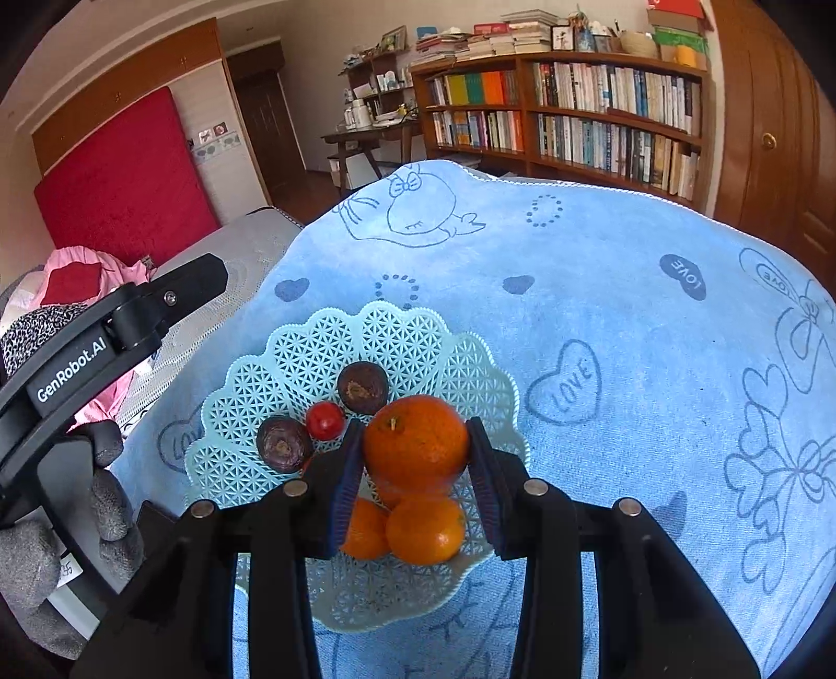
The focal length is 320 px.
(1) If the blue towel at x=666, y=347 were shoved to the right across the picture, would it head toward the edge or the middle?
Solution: The edge
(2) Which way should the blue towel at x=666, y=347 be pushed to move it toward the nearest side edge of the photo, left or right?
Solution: Right
